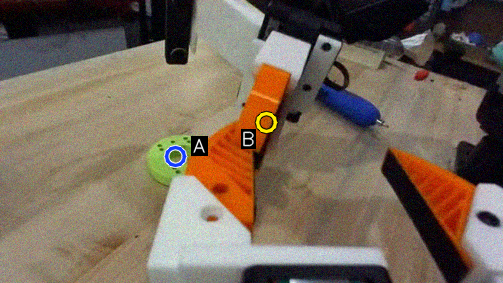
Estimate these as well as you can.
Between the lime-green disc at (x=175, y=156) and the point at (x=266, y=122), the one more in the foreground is the point at (x=266, y=122).
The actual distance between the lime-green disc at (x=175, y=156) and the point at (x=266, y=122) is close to 26.6cm.
